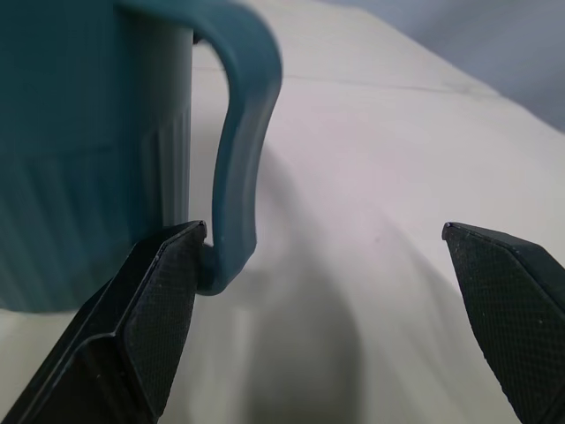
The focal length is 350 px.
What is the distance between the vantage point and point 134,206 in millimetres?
83

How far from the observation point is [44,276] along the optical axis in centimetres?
8.9

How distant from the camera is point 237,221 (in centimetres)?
8.8

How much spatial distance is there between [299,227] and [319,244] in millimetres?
12

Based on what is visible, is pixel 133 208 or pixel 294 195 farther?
pixel 294 195

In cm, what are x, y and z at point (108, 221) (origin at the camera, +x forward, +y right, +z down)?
(8.2, -4.0, 0.2)

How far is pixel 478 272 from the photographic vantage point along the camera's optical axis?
0.083m

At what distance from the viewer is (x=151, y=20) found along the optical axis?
0.200 ft

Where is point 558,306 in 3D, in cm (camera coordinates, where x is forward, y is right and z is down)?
(5.9, 4.8, 1.6)

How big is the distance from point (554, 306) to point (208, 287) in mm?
75

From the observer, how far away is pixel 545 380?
0.061 metres

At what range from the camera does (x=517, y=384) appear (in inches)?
2.67

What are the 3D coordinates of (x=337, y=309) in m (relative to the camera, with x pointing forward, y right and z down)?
(0.130, 0.022, 0.037)

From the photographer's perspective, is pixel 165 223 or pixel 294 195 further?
pixel 294 195

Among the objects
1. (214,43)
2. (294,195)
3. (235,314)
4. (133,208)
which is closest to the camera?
(214,43)

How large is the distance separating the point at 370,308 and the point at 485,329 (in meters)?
0.057

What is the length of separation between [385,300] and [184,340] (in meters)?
0.086

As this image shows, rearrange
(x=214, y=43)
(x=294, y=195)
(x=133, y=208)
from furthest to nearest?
(x=294, y=195)
(x=133, y=208)
(x=214, y=43)

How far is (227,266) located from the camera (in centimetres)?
9.1

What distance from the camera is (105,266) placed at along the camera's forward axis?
92 mm

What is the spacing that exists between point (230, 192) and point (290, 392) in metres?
0.065

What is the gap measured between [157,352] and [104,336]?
15mm

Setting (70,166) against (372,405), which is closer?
(70,166)
